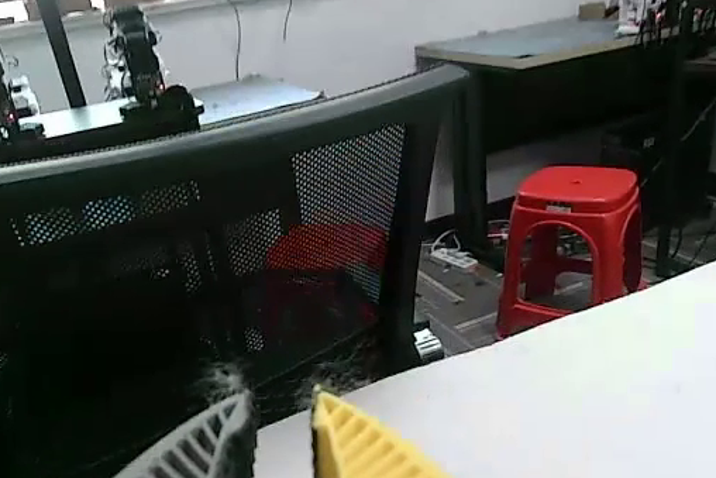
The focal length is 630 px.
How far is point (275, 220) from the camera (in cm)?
50.7
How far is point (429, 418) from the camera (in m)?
0.426
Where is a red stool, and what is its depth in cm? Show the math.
Pixel: (579, 231)
Edge pixels: (505, 251), (640, 251)
Size in pixels = 640 - 505 = 135 px
Physical size ≈ 37.8 cm
Distance from the camera = focal length · physical size / size in pixels = 630 · 37.8 / 135 = 176.4 cm
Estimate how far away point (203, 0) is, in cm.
214.6
